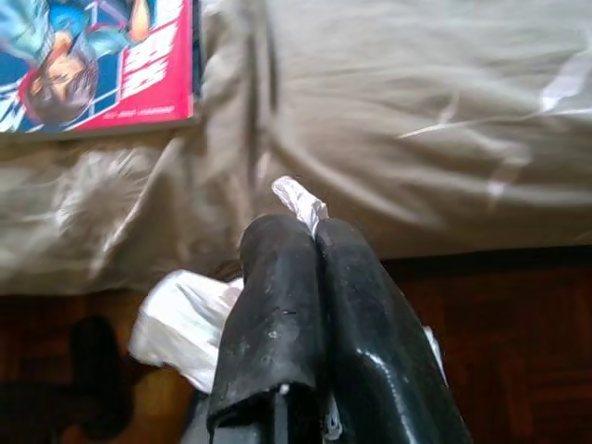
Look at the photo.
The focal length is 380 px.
<question>Camera-to-point (121, 235) range, in cm?</question>
<answer>Somewhere near 28.2 cm.</answer>
<question>Report the depth value at point (303, 127). [cm]</question>
<answer>27.2 cm from the camera.</answer>
<question>What is the true 3D distance from point (303, 127) to point (436, 56), in cm?</question>
<answer>I'd say 11.7 cm.</answer>
<question>Give the depth of point (302, 302) relative to the camera. [cm]</question>
<answer>Depth: 5.8 cm.</answer>
<question>Tell me how far into the scene point (47, 71) sits, measured from the camera. [cm]</question>
<answer>Depth: 26.9 cm.</answer>
<question>Range to point (191, 164), in cm?</question>
<answer>Approximately 26.8 cm.</answer>
<question>What depth does the camera see point (436, 56) at, in cm?</question>
<answer>That's 28.1 cm.</answer>
<question>If I'm looking through this camera, how far away is point (108, 30), in cm?</question>
<answer>Roughly 27.1 cm from the viewpoint.</answer>
